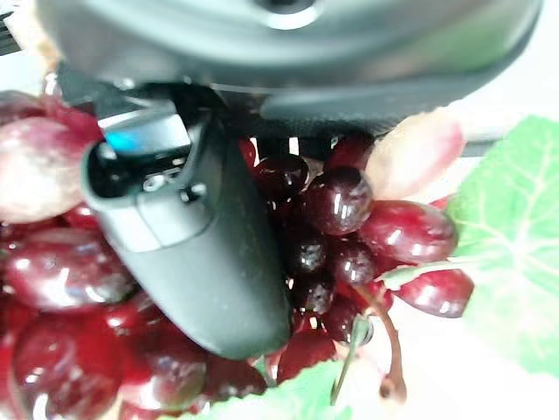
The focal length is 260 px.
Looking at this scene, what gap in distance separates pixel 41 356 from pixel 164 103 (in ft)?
0.240

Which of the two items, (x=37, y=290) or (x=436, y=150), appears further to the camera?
(x=436, y=150)

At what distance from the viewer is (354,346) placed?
3.68 inches

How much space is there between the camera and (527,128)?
0.282 ft

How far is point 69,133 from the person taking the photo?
0.242ft

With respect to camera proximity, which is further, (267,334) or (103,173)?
(267,334)

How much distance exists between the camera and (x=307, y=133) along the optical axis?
0.082 metres

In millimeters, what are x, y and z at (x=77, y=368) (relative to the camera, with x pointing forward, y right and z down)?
(71, -53, 40)

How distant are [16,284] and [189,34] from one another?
0.080m

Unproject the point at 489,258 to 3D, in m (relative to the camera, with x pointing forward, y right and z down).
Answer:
(0.090, 0.075, 0.013)

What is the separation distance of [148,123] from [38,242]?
52 mm

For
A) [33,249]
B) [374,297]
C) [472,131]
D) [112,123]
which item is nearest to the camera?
[112,123]

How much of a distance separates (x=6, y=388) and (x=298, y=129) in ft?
0.359

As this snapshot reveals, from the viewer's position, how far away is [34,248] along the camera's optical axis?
71mm

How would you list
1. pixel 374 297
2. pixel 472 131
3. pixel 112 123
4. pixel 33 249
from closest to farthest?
pixel 112 123 < pixel 33 249 < pixel 374 297 < pixel 472 131

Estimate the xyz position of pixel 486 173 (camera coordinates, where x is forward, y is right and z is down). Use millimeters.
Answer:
(93, 75, -16)

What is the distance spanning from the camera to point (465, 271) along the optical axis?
95mm

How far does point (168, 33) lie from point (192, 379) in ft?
0.298

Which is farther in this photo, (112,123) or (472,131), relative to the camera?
(472,131)

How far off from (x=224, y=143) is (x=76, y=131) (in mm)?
46

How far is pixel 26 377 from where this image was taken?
2.64 inches

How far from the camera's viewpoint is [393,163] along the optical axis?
10.3cm

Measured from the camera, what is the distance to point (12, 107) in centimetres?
8.2
